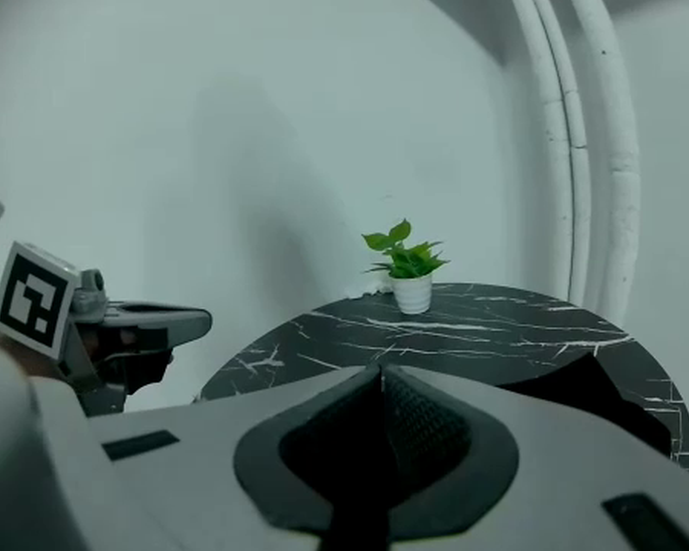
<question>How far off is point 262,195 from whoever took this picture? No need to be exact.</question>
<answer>About 596mm.</answer>
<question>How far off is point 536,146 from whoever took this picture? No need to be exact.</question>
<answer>About 606mm.</answer>
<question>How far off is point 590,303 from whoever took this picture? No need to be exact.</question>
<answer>About 450mm.</answer>
